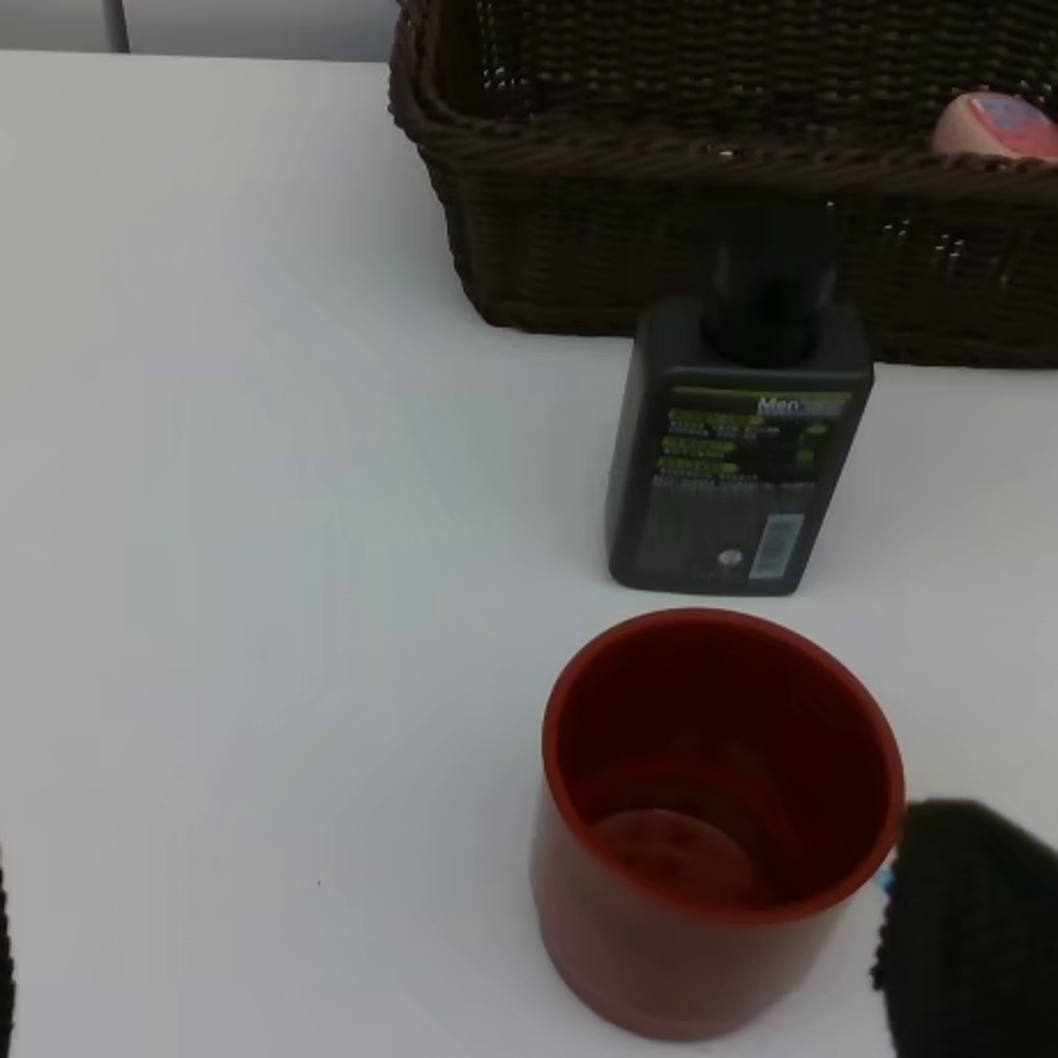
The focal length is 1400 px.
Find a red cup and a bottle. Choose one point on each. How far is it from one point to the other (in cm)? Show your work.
Red cup: at (724, 794), depth ~ 40.3 cm
Bottle: at (754, 372), depth ~ 39.8 cm
Difference in the image plane ~ 12.1 cm
Depth difference = 40.3 - 39.8 = 0.5 cm
Total distance = sqrt(difference in the image plane**2 + depth difference**2) = sqrt(12.1**2 + 0.5**2) = 12.1 cm
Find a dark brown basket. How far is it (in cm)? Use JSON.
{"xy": [591, 100], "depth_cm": 63.6}
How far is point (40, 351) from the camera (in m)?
0.55
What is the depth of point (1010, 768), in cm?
43.1
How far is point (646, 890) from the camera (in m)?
0.31
